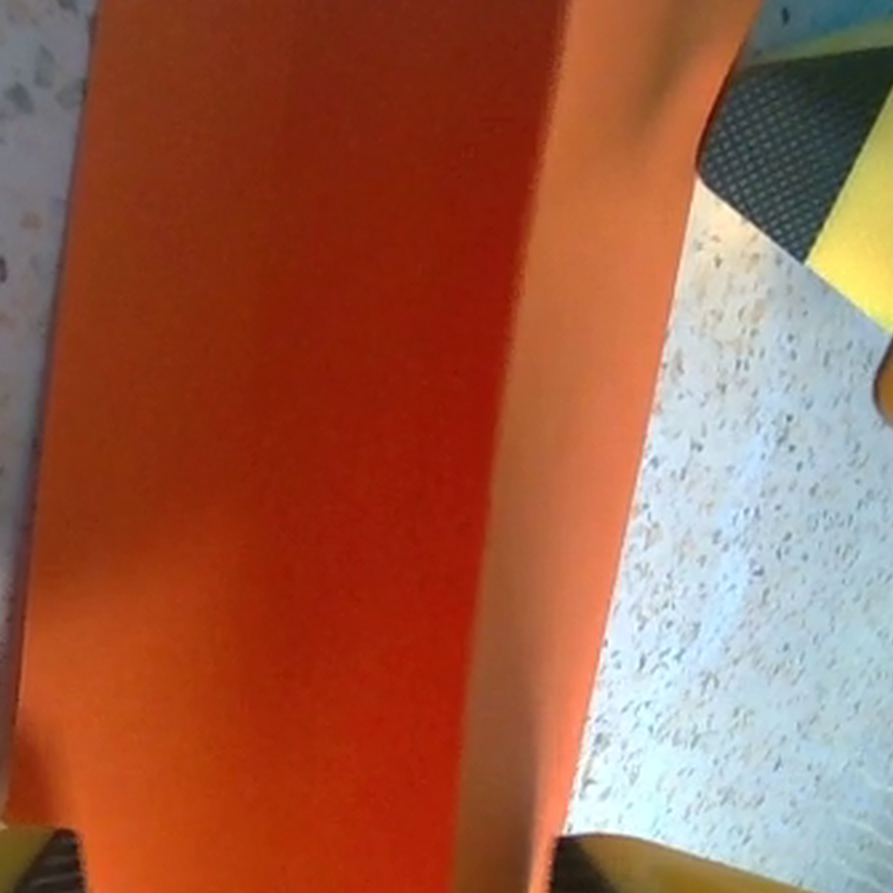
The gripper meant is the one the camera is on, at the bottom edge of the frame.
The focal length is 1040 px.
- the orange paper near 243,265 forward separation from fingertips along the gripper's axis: 0.5 centimeters
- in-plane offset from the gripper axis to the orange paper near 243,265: 0.5 centimeters to the left / 5.4 centimeters up
